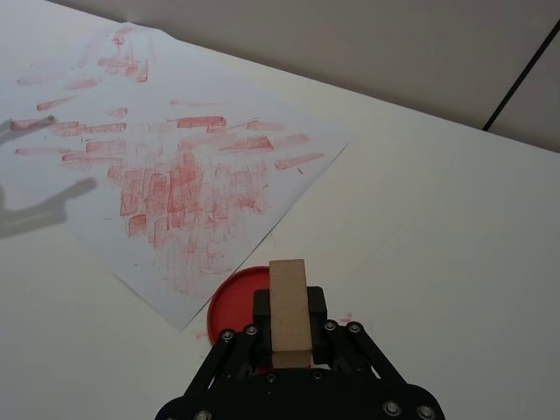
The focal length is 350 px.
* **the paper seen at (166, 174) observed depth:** 27 centimeters
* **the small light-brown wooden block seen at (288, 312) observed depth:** 15 centimeters
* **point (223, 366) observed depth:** 13 centimeters
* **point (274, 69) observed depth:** 35 centimeters
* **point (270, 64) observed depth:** 38 centimeters
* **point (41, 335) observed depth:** 20 centimeters
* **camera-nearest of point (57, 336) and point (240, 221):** point (57, 336)
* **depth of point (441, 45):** 30 centimeters
